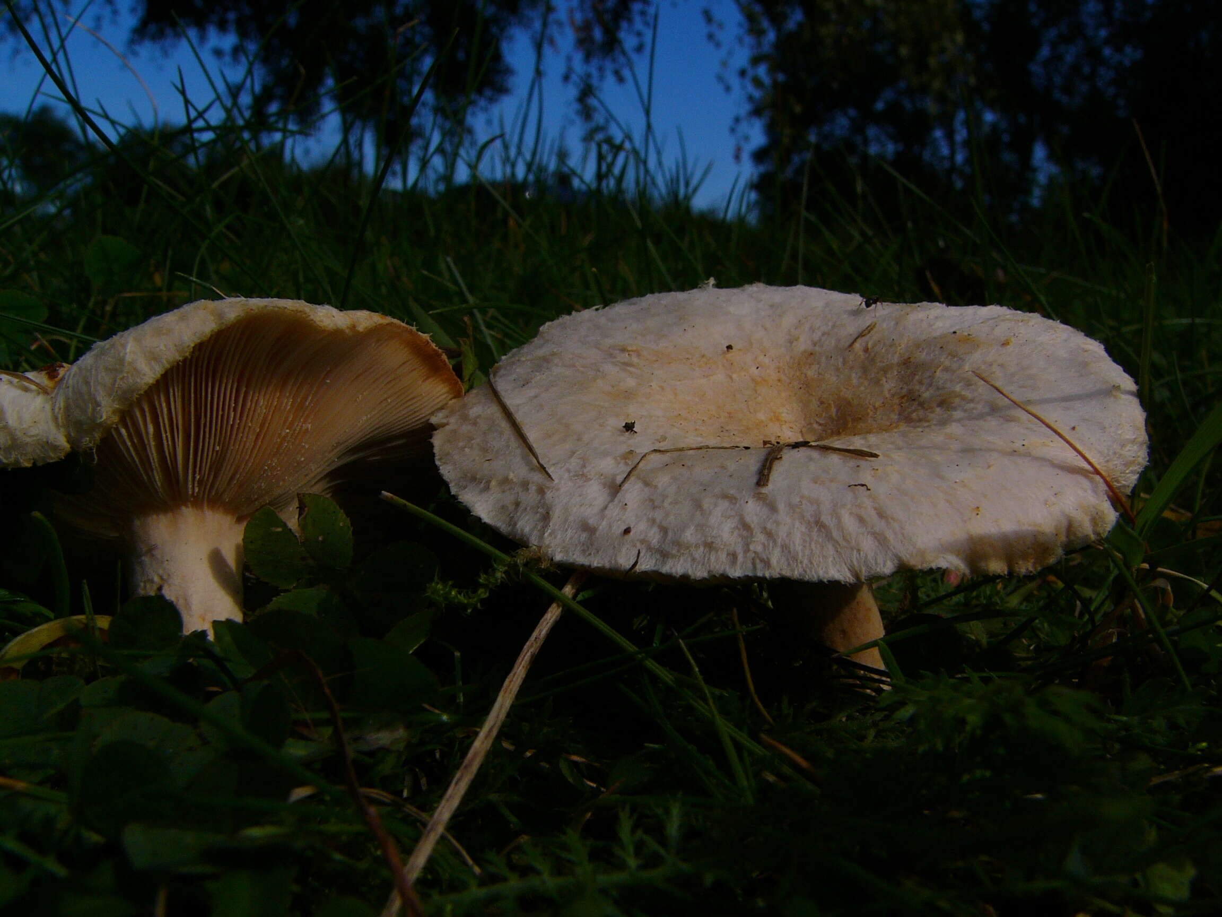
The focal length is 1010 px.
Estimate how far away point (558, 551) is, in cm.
12.9
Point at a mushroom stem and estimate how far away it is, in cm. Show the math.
Position in the image: (191, 562)
Edge pixels: (154, 513), (236, 620)
Size in the image = √((236 - 154)² + (620 - 513)²) = 135 px
True size ≈ 2.1 cm
Distance = focal length · true size / size in the image = 1010 · 2.1 / 135 = 15.7 cm
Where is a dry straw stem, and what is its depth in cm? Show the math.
Position in the image: (1068, 443)
Edge pixels: (973, 369), (1136, 520)
Size in the image = √((1136 - 973)² + (520 - 369)²) = 222 px
True size ≈ 2.9 cm
Distance = focal length · true size / size in the image = 1010 · 2.9 / 222 = 13.2 cm
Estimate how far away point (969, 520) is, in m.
0.120
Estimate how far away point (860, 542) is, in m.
0.119
